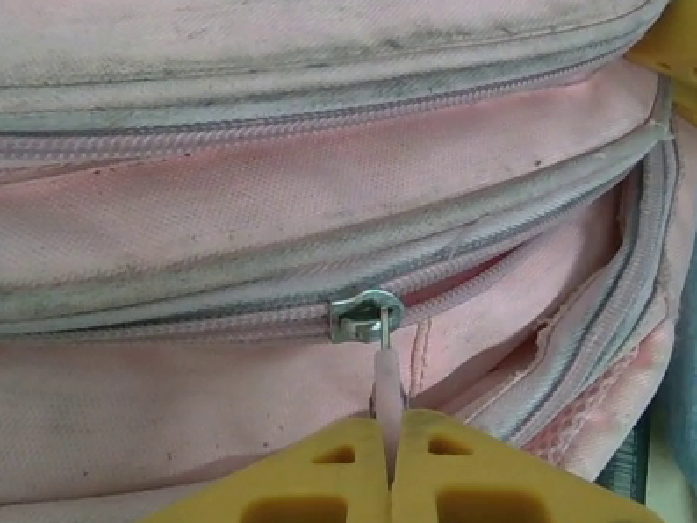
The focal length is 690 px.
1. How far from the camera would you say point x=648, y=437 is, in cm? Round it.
The depth is 25 centimetres.
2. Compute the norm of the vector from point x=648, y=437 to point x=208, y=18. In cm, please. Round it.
Best guess: 21 centimetres.
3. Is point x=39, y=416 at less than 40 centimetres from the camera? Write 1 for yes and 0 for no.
1
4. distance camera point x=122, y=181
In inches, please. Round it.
The camera is 5 inches from point x=122, y=181.
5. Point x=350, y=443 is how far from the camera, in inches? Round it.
3 inches, roughly.
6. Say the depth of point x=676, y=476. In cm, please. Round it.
25 centimetres or so.
